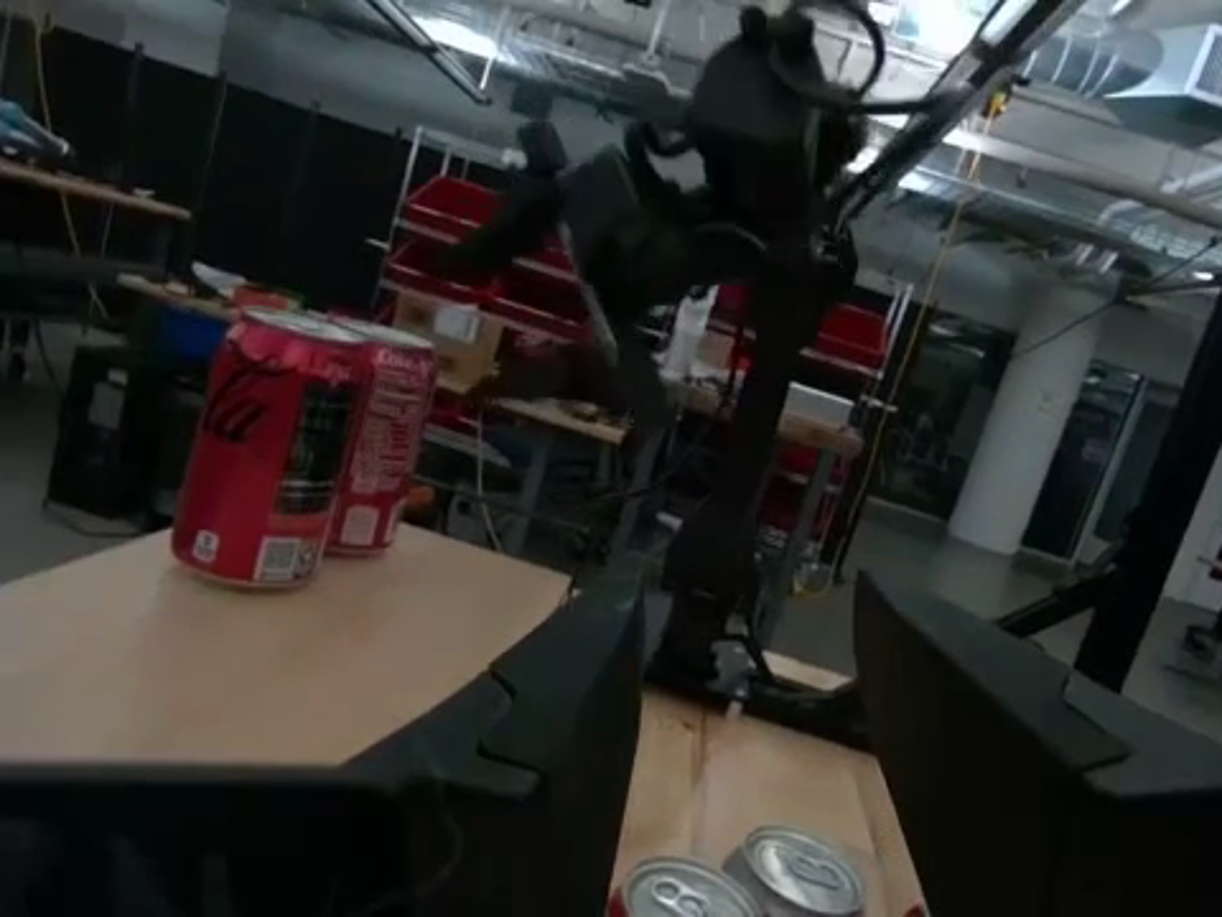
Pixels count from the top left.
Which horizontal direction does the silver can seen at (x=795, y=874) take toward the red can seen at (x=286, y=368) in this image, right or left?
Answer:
left
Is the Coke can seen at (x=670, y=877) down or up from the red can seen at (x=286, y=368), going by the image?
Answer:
down
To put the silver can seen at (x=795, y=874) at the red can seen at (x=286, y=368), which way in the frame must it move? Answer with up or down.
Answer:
up
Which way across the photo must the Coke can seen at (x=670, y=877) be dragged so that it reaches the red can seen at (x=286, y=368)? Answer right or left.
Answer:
left
